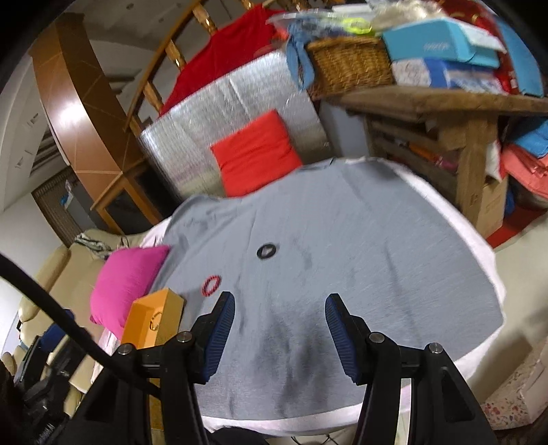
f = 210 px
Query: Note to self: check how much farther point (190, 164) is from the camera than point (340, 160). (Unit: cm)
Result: about 34.1 cm
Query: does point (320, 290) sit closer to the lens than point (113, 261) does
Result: yep
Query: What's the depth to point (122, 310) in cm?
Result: about 53.3 cm
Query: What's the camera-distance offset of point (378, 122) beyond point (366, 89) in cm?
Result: about 35.5 cm
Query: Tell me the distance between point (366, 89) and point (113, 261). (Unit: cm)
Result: about 115.1 cm
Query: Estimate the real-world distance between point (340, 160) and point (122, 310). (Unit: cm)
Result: about 99.2 cm
